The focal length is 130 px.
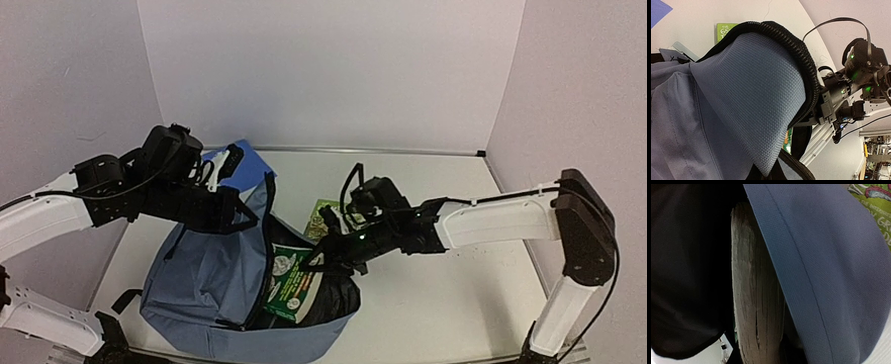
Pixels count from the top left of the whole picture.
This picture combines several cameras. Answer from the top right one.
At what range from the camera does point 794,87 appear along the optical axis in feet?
0.225

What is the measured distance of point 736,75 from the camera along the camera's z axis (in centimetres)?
7.9

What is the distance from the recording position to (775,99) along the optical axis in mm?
69

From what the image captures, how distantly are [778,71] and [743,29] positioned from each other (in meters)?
0.037

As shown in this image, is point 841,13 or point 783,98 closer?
point 783,98

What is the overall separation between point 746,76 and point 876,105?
52.3 cm

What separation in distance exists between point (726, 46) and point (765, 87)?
4.6 cm

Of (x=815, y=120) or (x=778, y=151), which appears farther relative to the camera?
(x=815, y=120)

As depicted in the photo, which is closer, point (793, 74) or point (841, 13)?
point (793, 74)

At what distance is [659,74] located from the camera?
0.498 ft

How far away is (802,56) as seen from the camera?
64 millimetres

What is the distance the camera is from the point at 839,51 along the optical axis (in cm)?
62.9

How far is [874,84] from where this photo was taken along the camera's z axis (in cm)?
18.6

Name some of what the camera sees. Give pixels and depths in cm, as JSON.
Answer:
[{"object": "black zipper", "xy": [801, 48], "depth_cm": 6.5}]

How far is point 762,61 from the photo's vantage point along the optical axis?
71mm

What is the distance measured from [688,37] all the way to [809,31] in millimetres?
565

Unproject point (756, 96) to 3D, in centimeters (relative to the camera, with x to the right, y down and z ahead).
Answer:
(-0.6, 0.5, 7.3)

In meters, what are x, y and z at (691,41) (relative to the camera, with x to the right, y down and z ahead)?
(-0.216, -0.132, 0.303)
